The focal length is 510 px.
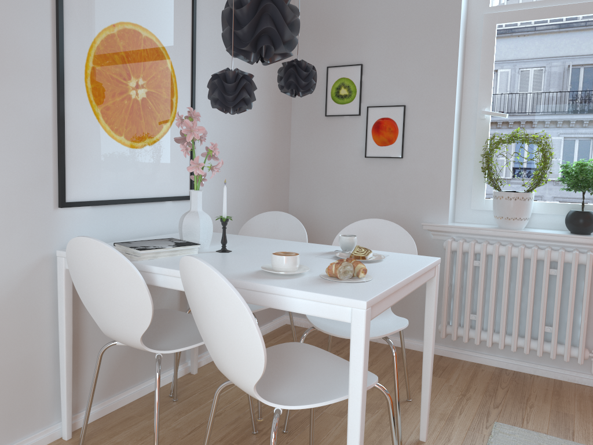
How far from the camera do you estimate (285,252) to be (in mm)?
1675

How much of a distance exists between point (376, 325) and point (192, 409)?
3.03 feet

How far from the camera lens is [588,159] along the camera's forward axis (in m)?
2.83

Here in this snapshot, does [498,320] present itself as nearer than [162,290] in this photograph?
No

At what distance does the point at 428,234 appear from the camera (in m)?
3.13

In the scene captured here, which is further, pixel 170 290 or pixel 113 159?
pixel 170 290

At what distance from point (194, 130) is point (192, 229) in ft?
1.32

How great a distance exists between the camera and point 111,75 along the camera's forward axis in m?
2.18

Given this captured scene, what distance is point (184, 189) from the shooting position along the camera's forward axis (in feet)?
8.64

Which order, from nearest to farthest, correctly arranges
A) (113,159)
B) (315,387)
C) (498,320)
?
1. (315,387)
2. (113,159)
3. (498,320)

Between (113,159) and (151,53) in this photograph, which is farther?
(151,53)

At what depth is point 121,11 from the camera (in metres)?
2.20

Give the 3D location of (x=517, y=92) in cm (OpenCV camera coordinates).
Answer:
(137, -72, 299)

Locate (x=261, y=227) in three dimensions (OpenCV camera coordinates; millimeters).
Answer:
(-110, 59, 2866)

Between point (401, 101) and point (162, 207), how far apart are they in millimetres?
1613

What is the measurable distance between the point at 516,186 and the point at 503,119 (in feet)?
1.34

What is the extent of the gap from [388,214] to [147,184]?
5.12 ft

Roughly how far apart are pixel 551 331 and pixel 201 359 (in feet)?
6.23

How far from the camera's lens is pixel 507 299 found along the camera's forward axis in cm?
284

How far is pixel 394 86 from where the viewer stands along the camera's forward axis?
3175mm

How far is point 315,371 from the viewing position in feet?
5.55

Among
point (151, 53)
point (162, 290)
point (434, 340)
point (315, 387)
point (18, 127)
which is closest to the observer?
point (315, 387)

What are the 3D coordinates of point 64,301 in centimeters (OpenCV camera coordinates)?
(-84, 33, 199)
